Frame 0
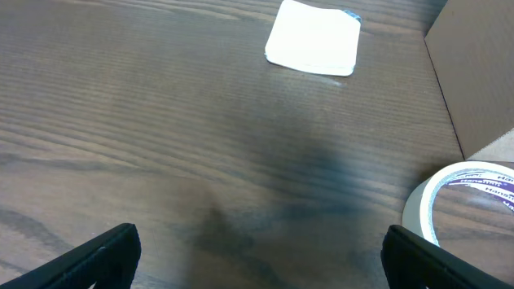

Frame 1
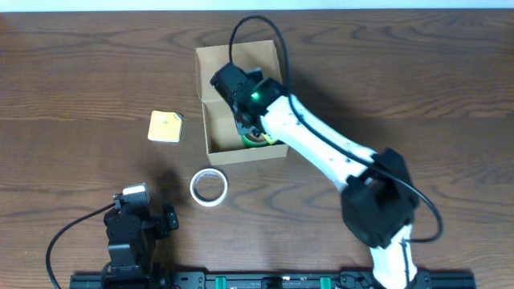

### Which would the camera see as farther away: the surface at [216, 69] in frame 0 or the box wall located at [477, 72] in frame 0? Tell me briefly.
I think the surface at [216, 69] in frame 0.

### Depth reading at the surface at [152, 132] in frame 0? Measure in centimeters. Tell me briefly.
Somewhere near 21.4 centimetres.

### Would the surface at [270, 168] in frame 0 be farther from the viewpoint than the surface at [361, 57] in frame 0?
no

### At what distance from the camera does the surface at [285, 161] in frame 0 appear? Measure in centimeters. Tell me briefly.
Roughly 19.9 centimetres.

